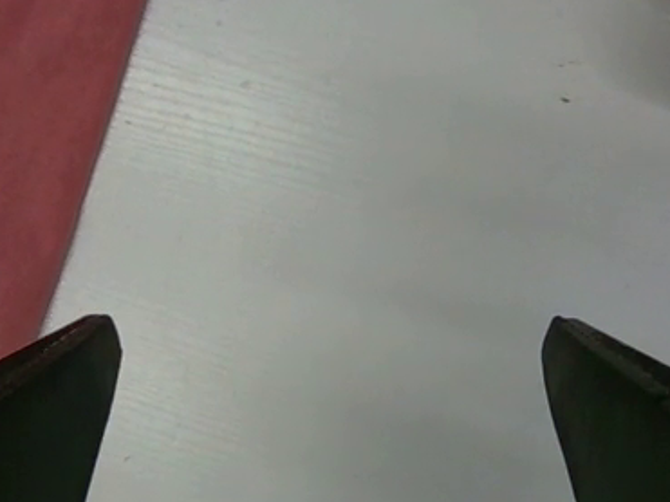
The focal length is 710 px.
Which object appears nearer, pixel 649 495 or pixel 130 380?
pixel 649 495

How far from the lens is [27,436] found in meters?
0.106

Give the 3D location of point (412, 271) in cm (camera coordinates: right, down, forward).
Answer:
(3.5, 0.9, 31.8)

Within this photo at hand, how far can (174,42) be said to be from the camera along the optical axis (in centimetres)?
31.3

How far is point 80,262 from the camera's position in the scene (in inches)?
12.41

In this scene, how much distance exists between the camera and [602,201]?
0.319 metres

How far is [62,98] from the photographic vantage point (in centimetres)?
30.7

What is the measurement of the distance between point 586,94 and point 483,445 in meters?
0.164

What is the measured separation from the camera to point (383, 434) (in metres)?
0.321

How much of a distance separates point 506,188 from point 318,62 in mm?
101

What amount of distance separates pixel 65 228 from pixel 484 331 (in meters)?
0.191

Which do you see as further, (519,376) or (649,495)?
(519,376)

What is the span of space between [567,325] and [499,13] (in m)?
0.218

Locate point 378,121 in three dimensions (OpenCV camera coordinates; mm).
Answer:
(19, -58, 316)

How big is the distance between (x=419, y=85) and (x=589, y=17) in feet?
0.271

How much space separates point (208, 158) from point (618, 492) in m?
0.241

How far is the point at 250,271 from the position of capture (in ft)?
1.040

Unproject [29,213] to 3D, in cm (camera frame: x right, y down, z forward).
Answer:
(-13.4, -1.6, 30.9)

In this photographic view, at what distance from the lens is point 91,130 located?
310mm

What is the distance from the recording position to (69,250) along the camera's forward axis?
315mm

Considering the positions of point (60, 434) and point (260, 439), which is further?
point (260, 439)
